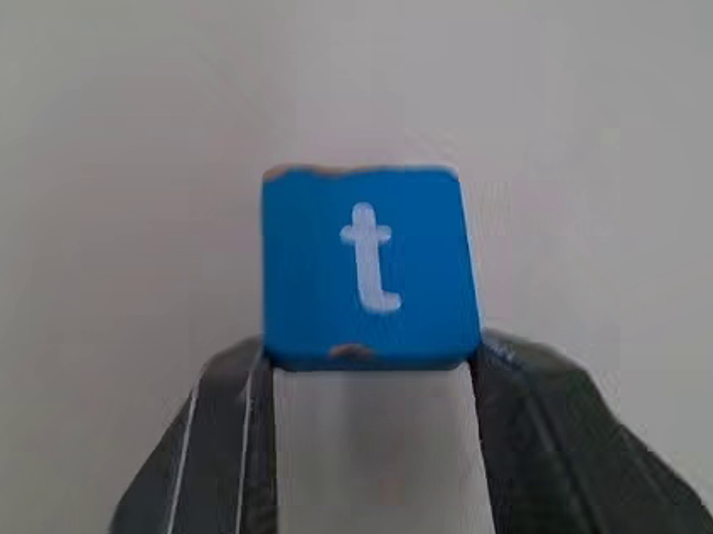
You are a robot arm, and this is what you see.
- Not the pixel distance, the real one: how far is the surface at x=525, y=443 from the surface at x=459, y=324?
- 2.5 centimeters
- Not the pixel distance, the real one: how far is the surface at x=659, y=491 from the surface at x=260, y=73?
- 11.0 centimeters
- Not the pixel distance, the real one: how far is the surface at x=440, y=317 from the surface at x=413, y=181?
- 2.3 centimeters
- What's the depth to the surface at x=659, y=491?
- 6.3 centimeters
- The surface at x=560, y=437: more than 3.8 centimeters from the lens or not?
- yes
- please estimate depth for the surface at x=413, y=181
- 10.6 centimeters
